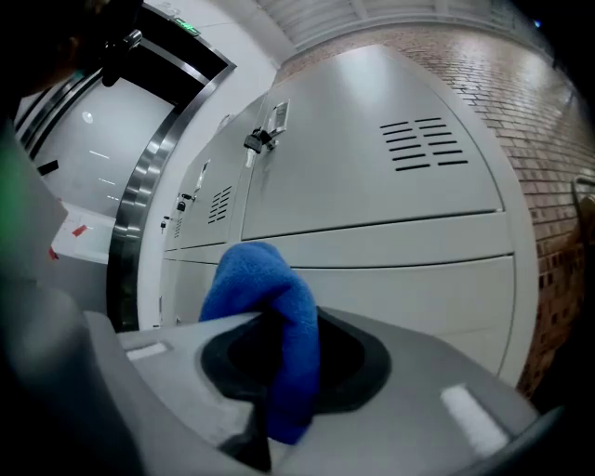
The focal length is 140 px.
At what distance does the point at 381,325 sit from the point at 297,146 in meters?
0.20

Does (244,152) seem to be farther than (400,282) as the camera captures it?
Yes

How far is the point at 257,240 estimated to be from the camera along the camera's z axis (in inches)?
6.15

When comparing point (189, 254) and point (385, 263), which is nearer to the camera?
point (385, 263)

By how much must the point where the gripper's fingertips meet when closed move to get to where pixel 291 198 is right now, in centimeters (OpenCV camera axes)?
(0.0, -9.2, 3.7)

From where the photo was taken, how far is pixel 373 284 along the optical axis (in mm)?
87

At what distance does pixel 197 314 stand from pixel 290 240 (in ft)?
0.79

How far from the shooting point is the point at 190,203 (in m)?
0.36

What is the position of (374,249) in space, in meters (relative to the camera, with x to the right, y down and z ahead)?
(0.054, 0.010, 0.092)

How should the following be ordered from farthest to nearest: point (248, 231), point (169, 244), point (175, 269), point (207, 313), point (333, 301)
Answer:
point (169, 244) → point (175, 269) → point (248, 231) → point (333, 301) → point (207, 313)

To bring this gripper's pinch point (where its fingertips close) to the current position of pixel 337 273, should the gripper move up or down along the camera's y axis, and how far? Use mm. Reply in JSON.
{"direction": "up", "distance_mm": 24}

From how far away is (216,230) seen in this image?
0.22m

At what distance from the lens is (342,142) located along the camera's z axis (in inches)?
4.93

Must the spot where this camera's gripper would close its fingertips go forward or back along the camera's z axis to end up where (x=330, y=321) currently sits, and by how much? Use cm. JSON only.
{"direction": "back", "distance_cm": 3.0}

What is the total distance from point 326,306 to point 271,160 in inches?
7.36

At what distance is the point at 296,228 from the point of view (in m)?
0.13

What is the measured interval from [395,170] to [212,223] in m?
0.27

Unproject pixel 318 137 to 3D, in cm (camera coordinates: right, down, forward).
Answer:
(2.4, -11.6, 14.4)

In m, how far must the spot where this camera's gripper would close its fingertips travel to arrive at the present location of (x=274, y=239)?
0.06

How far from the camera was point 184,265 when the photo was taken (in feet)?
0.92

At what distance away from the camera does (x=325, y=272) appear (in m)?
0.11

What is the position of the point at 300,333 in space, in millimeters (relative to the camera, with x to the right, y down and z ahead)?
(2, 62, 79)

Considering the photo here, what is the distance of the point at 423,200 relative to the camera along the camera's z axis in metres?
0.08

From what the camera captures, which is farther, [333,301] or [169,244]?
[169,244]

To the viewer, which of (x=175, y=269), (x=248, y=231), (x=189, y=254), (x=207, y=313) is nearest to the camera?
(x=207, y=313)

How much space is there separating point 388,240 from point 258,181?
168 millimetres

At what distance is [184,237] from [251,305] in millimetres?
370
